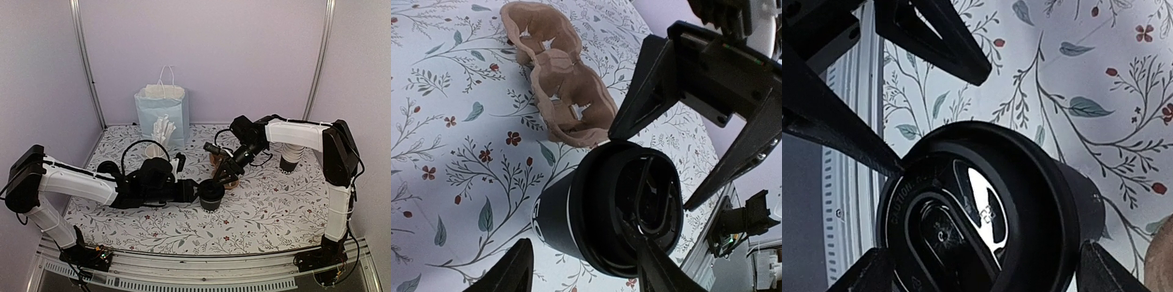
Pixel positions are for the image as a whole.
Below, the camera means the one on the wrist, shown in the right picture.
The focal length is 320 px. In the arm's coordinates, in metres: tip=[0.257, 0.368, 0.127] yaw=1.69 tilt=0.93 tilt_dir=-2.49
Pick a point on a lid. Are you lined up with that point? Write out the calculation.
Lid: pixel (978, 238)
Spot straight below the gripper: (990, 261)
Gap right in the picture ≈ -0.005 m
Gap up in the picture ≈ 0.009 m
Picture right, in the arm's axes = (cos(yaw), sin(yaw)) = (cos(1.69), sin(1.69)) = (-0.119, 0.993)
Picture up, in the arm's axes = (-sin(yaw), cos(yaw)) = (-0.993, -0.119)
Move = gap right * picture right + gap up * picture up = -0.005 * (-0.119, 0.993) + 0.009 * (-0.993, -0.119) = (-0.008, -0.006) m
Target = tip + move = (0.257, 0.368) + (-0.008, -0.006) = (0.249, 0.362) m
Length of the move = sqrt((-0.008)^2 + (-0.006)^2) = 0.010 m
Lined up (within 0.02 m)? 0.010 < 0.02, so yes
